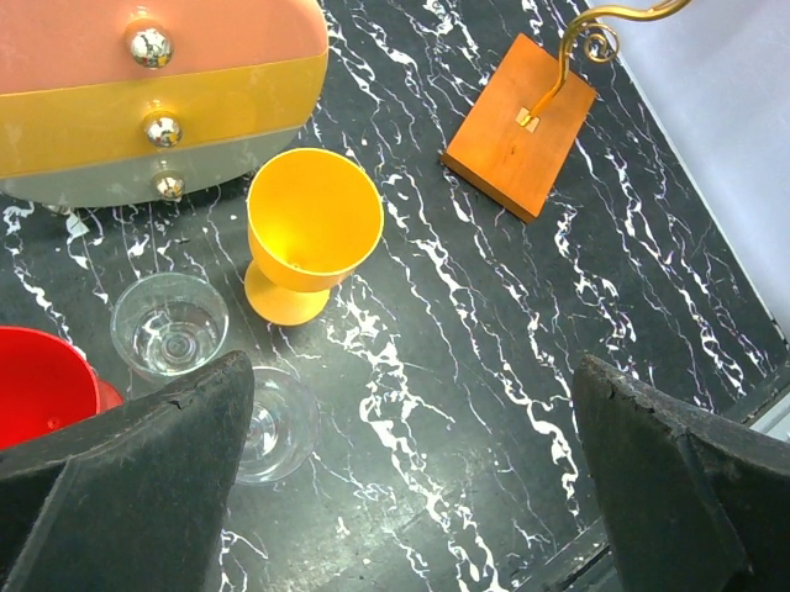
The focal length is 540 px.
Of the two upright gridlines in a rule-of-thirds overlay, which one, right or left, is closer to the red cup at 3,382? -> Left.
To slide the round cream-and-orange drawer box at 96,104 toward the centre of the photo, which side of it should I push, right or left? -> Left.
